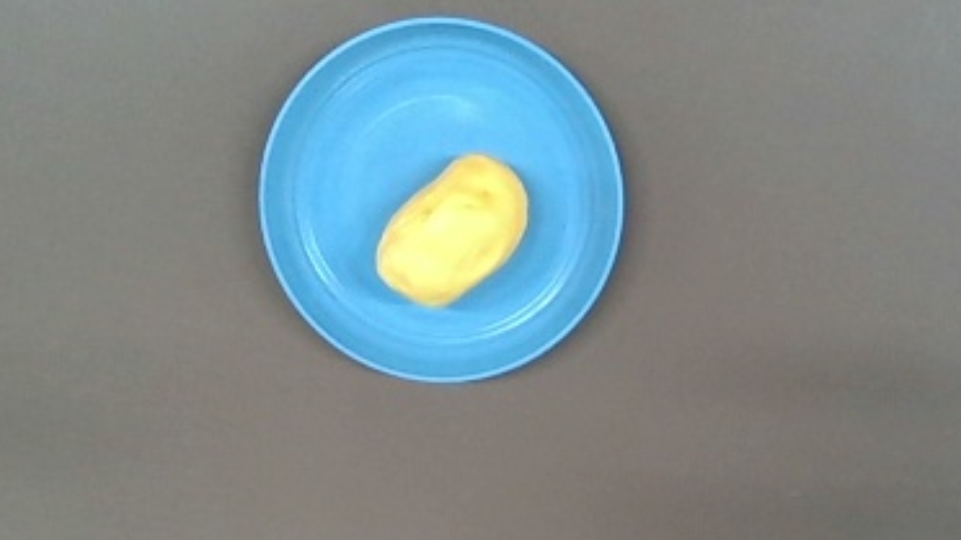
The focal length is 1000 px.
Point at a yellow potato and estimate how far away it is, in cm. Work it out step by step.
Pixel: (458, 228)
Endpoints: (397, 290), (514, 173)
Apparent size = √((514 - 397)² + (290 - 173)²) = 165 px
Real size ≈ 8.8 cm
Depth = focal length × real size / apparent size = 1000 × 8.8 / 165 = 53.3 cm
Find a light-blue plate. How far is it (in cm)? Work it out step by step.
Pixel: (412, 96)
Endpoints: (441, 19), (441, 381)
Apparent size = 381 - 19 = 362 px
Real size ≈ 19.7 cm
Depth = focal length × real size / apparent size = 1000 × 19.7 / 362 = 54.4 cm
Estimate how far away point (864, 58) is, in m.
0.54
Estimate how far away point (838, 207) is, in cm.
56.6
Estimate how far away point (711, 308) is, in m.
0.58
